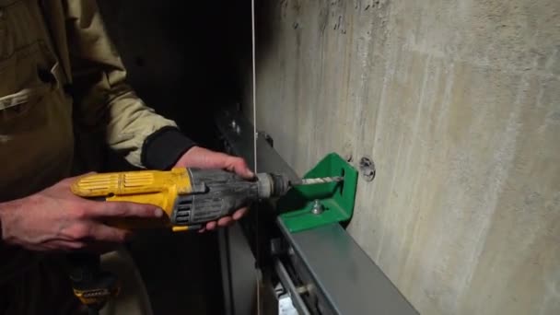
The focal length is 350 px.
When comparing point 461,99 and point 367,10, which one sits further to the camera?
point 367,10

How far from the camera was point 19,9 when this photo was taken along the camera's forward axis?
1.90 feet

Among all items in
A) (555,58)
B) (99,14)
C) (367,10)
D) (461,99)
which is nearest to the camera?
(555,58)

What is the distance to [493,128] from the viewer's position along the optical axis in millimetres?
321

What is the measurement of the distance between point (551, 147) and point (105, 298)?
0.74m

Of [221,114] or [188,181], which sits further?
[221,114]

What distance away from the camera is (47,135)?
622 millimetres

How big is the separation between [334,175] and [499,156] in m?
0.31

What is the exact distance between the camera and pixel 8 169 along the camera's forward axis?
57 centimetres

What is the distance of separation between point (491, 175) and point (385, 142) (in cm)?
16

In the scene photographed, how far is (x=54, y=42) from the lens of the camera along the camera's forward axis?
671 millimetres

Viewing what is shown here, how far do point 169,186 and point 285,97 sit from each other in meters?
0.34

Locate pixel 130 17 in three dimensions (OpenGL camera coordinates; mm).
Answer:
(-449, 422, -1065)

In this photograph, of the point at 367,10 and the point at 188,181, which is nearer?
the point at 367,10

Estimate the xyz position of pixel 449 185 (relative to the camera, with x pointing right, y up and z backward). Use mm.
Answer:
(183, -30, -384)

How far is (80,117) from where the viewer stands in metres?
0.80

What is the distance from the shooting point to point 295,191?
65 cm

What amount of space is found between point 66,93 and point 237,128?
440 millimetres

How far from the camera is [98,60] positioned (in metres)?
0.76

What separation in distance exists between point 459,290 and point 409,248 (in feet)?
0.27

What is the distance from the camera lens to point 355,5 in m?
0.49

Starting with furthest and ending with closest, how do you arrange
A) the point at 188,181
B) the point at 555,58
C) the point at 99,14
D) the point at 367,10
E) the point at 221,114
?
the point at 221,114 → the point at 99,14 → the point at 188,181 → the point at 367,10 → the point at 555,58

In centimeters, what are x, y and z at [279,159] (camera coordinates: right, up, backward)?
(0, -1, -83)
